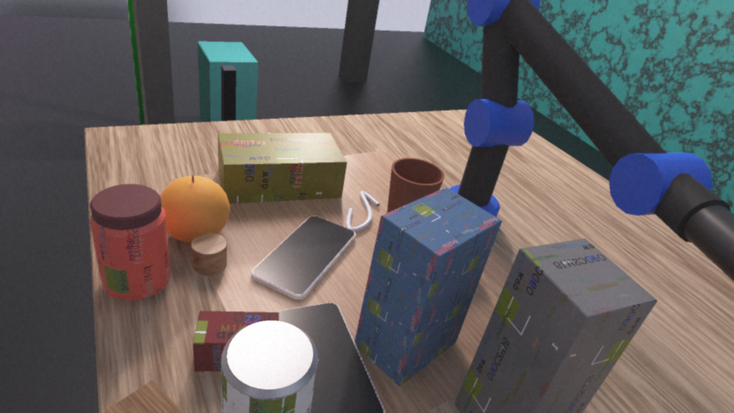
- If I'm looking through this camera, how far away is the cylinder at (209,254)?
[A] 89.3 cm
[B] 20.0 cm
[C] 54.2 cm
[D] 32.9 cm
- C
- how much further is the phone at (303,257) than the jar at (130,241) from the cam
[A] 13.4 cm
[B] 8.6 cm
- A
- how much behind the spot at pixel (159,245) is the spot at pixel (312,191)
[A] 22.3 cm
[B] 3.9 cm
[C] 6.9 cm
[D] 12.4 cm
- A
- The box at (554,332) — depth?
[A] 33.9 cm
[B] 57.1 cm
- A
